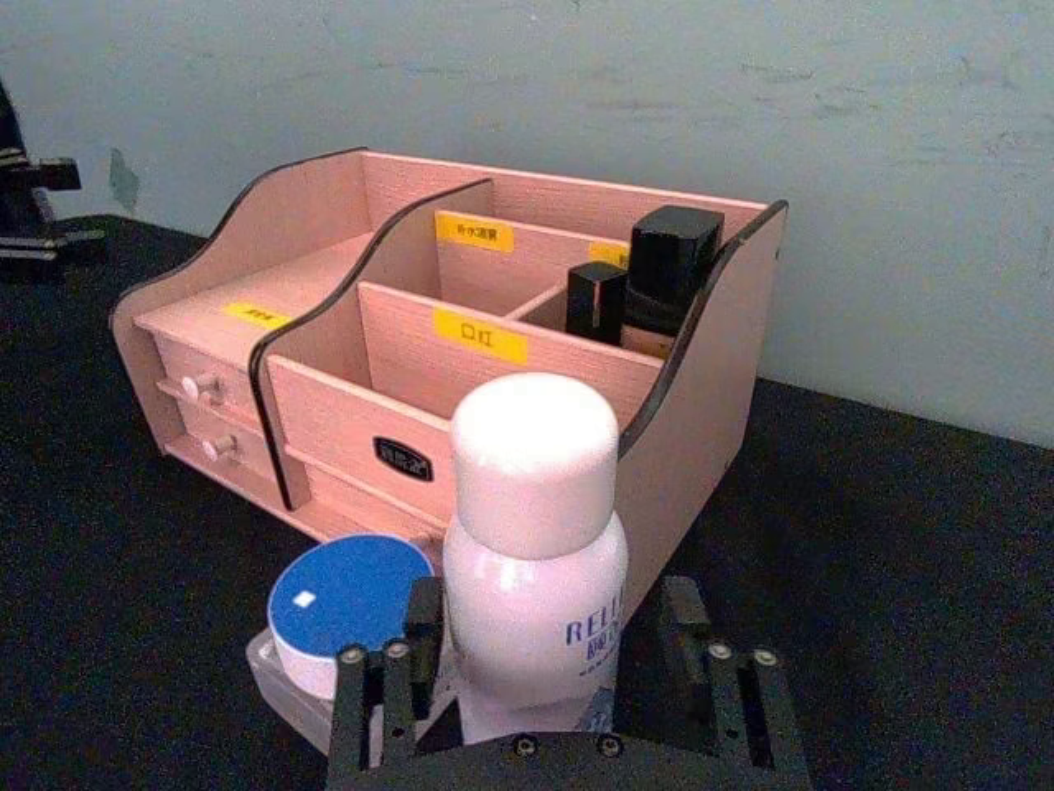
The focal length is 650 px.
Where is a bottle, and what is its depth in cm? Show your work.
Position in the image: (536, 559)
Edges: (443, 562), (627, 547)
Size in the image = sqrt((627 - 443)^2 + (562 - 547)^2) = 185 px
Actual size ≈ 4.2 cm
Depth = focal length * actual size / size in the image = 650 * 4.2 / 185 = 14.8 cm
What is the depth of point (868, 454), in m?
0.36
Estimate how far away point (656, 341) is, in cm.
25.5
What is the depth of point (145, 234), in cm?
74.3
